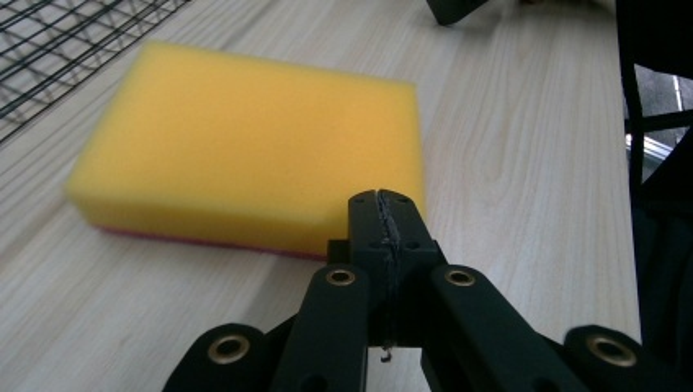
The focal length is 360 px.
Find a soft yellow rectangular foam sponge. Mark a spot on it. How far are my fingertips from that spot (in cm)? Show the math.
Where the fingertips would meet: at (376, 219), depth ≈ 11.4 cm
Soft yellow rectangular foam sponge: at (239, 142), depth ≈ 12.6 cm
Forward = object depth - fingertip depth = 12.6 - 11.4 = 1.2 cm
Right of the fingertips ≈ -4.8 cm
Down from the fingertips ≈ -2.6 cm
Distance = √(forward² + right² + down²) = √(1.2² + (-4.8)² + (-2.6)²) = 5.6 cm
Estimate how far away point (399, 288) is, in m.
0.078
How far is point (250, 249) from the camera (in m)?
0.133
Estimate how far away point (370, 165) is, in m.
0.133
